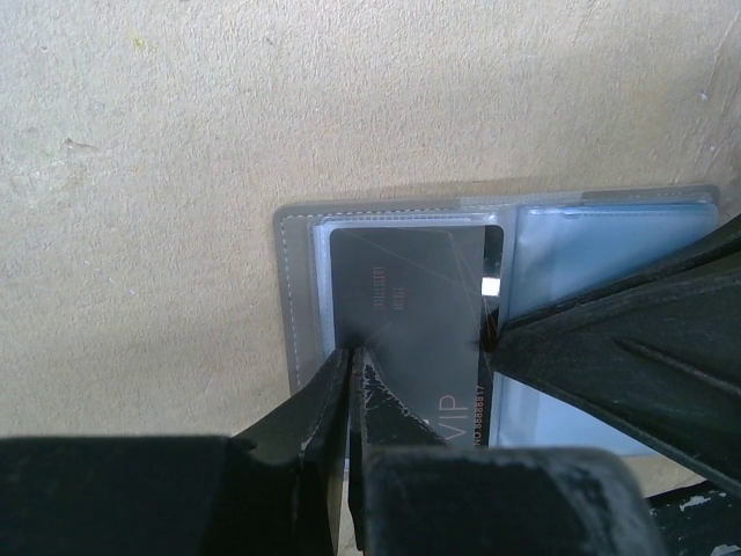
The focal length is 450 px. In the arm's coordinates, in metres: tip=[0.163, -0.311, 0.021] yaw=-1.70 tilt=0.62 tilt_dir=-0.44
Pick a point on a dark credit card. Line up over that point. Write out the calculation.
Dark credit card: at (408, 301)
Where the gripper would land: (346, 345)
Error right in the image ≈ 0.020 m
Error up in the image ≈ 0.017 m
Image right, in the arm's axes = (cos(yaw), sin(yaw)) = (cos(-1.70), sin(-1.70)) = (-0.129, -0.992)
Image up, in the arm's axes = (-sin(yaw), cos(yaw)) = (0.992, -0.129)
Move = error right * image right + error up * image up = 0.020 * (-0.129, -0.992) + 0.017 * (0.992, -0.129) = (0.014, -0.022) m
New position = tip + move = (0.163, -0.311) + (0.014, -0.022) = (0.177, -0.333) m
Distance to move = sqrt(0.014^2 + (-0.022)^2) = 0.026 m
Lined up before the move (within 0.02 m)? 0.026 >= 0.02, so no
